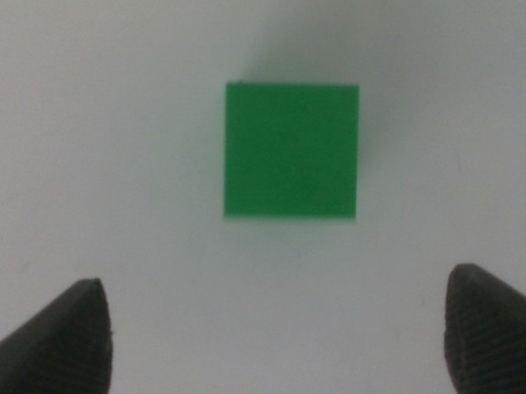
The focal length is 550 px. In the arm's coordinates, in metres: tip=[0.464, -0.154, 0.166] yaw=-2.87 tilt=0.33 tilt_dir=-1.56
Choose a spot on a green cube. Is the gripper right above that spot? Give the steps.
Green cube: at (292, 120)
Going straight down, the gripper lands at: (249, 228)
Gap right in the picture ~ 0.014 m
Gap up in the picture ~ 0.046 m
Picture right, in the arm's axes = (cos(yaw), sin(yaw)) = (cos(-2.87), sin(-2.87)) = (-0.963, -0.268)
Picture up, in the arm's axes = (-sin(yaw), cos(yaw)) = (0.268, -0.963)
Move = gap right * picture right + gap up * picture up = 0.014 * (-0.963, -0.268) + 0.046 * (0.268, -0.963) = (-0.001, -0.048) m
Goal = tip + move = (0.464, -0.154) + (-0.001, -0.048) = (0.463, -0.202) m
Length of the move = sqrt((-0.001)**2 + (-0.048)**2) = 0.048 m
Lined up (within 0.02 m)? 0.048 >= 0.02, so no
